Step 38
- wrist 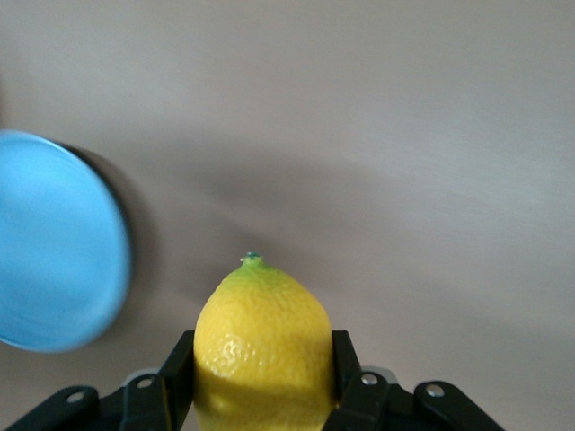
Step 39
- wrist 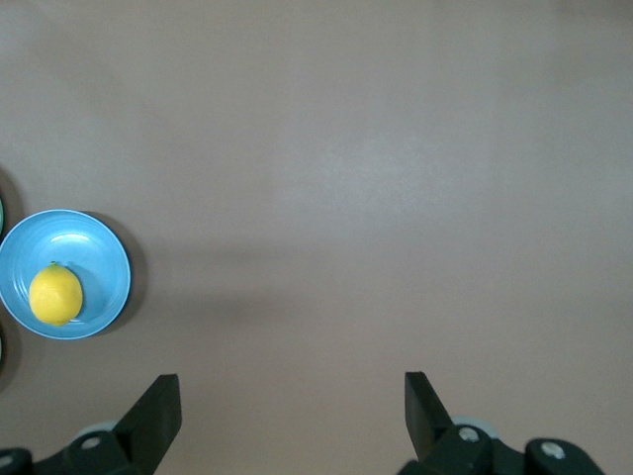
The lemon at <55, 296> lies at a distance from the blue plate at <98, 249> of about 3.4 in.
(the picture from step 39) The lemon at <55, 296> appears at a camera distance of 20.8 in.
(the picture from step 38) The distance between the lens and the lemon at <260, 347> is 5.0 in.
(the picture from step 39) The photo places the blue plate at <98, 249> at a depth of 22.8 in.
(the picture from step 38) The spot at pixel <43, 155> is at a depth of 12.0 in.
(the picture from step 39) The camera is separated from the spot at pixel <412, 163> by 23.1 in.
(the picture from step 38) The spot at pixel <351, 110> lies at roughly 10.5 in from the camera.
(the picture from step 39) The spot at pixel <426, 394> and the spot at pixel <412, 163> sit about 19.7 in from each other.
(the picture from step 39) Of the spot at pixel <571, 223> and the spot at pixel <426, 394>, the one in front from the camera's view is the spot at pixel <426, 394>.
